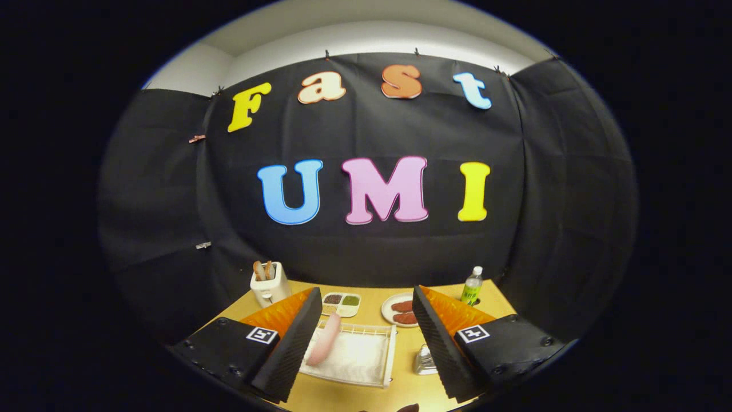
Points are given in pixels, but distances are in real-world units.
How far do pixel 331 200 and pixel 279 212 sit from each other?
0.834 feet

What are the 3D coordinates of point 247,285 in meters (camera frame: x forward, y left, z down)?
(0.837, 0.716, 0.477)

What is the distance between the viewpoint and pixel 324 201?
75.6 cm

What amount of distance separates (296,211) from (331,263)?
308mm

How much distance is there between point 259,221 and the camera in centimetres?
78.0

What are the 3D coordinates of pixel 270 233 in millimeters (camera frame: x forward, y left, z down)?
(791, 472, 110)

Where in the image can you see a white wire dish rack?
[357, 355]

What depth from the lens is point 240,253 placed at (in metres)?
0.805

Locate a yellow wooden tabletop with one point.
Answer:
[400,377]

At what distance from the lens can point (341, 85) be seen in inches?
26.24

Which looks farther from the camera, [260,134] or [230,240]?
[230,240]

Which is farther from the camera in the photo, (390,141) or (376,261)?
(376,261)

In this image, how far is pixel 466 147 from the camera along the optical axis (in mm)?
697

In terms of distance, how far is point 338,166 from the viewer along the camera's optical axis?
73.2cm

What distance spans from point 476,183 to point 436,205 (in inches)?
8.58

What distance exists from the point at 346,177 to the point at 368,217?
0.208 metres

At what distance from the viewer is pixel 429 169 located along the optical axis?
721 millimetres

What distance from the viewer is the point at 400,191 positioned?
74.2 centimetres
